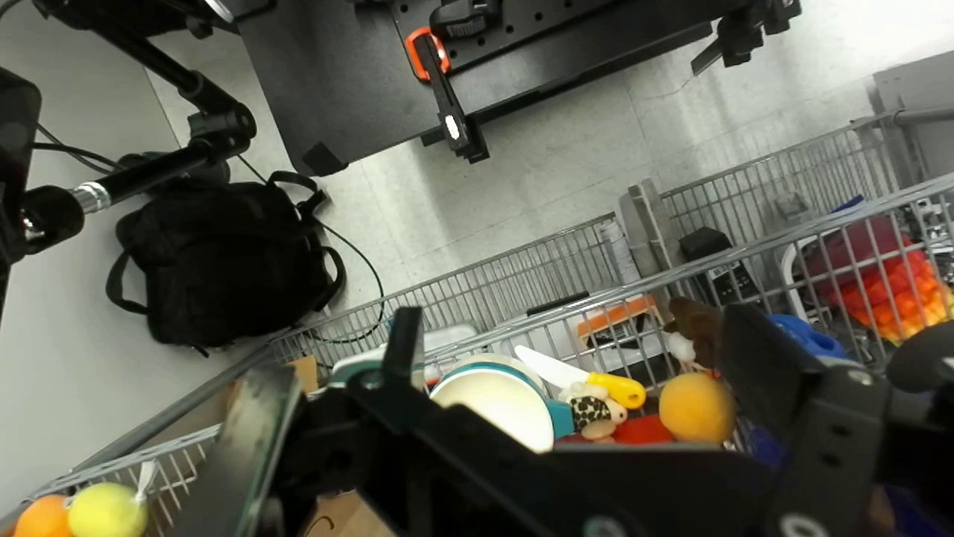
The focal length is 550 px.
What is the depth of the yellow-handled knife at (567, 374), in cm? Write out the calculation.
True span ≈ 12.0 cm
Edges: (523, 361), (644, 398)
Span in pixels = √((644 - 523)² + (398 - 361)²) = 127 px
Distance = focal length × true span / span in pixels = 550 × 12.0 / 127 = 52.0 cm
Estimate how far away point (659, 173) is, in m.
1.176
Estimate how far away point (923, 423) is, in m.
0.110
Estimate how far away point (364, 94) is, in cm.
48.8
